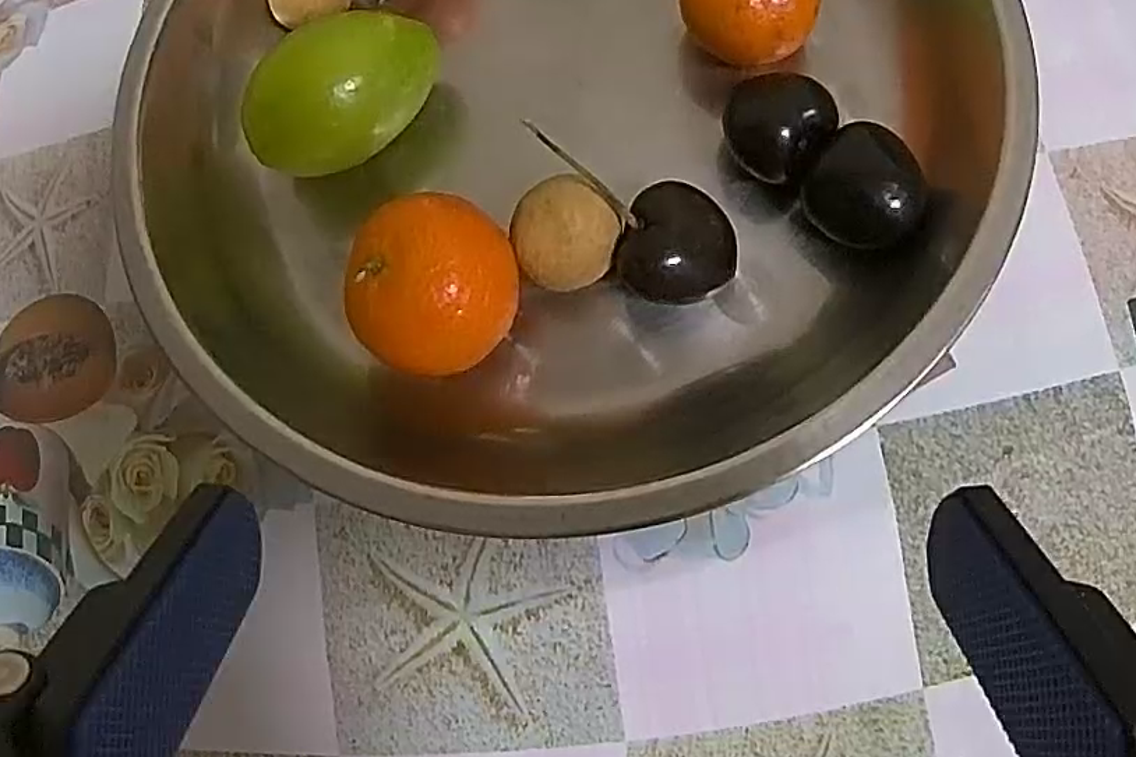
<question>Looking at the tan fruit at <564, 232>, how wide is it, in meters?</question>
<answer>0.024 m</answer>
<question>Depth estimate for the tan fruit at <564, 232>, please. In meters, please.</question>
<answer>0.191 m</answer>
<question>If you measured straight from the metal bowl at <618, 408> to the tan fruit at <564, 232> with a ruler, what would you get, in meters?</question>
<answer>0.042 m</answer>
